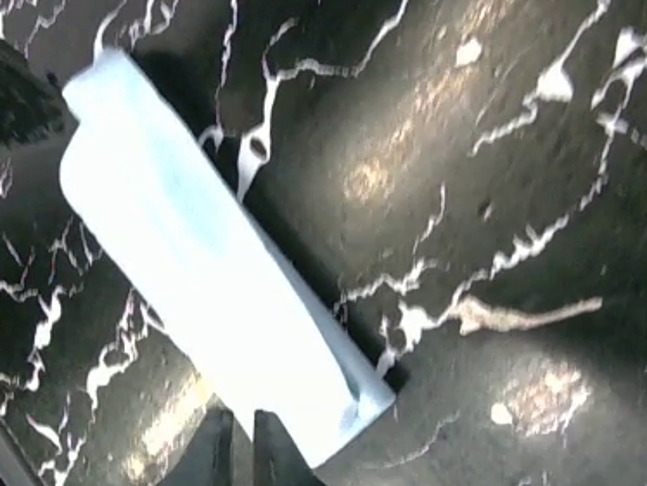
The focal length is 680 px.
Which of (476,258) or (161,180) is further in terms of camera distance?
(161,180)

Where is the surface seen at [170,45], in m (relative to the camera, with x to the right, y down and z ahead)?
(-0.048, -0.061, 0.204)

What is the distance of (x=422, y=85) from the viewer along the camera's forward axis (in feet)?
0.56

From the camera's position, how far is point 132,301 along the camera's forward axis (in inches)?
9.97

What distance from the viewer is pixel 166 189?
0.21 metres

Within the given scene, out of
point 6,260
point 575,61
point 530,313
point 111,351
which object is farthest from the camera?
point 6,260

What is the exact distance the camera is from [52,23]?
22.7 centimetres

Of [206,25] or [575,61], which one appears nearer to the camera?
[575,61]

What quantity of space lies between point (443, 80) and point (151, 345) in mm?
150

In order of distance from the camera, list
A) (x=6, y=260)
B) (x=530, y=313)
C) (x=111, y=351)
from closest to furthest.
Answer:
(x=530, y=313) → (x=111, y=351) → (x=6, y=260)

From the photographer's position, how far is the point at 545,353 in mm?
178

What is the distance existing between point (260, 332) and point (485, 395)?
69 millimetres

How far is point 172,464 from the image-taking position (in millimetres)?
70

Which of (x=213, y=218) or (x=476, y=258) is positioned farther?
(x=213, y=218)

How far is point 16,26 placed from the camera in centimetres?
23.8

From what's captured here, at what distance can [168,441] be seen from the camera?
7.1 cm

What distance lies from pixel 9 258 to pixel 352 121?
0.18 metres

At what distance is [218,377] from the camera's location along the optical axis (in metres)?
0.23

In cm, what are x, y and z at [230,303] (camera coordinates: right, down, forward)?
(-3.0, 1.9, 21.7)

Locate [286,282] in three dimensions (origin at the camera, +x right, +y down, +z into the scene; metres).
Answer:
(-0.012, 0.012, 0.205)

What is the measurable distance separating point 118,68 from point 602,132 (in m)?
0.14

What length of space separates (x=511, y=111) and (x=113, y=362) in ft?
0.61

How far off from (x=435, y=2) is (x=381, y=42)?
0.054 ft
